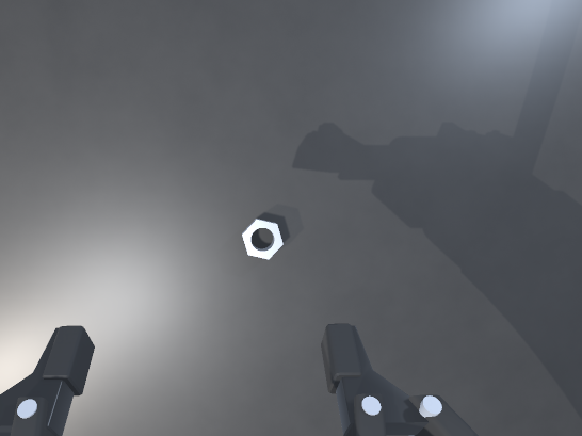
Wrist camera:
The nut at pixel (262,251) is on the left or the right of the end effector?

right

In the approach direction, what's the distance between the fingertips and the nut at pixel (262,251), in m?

0.171m

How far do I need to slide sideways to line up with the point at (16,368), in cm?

left: 20.5cm

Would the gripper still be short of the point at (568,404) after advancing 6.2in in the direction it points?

no

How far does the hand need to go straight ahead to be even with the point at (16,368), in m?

0.112m

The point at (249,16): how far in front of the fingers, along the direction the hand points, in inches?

12.2in

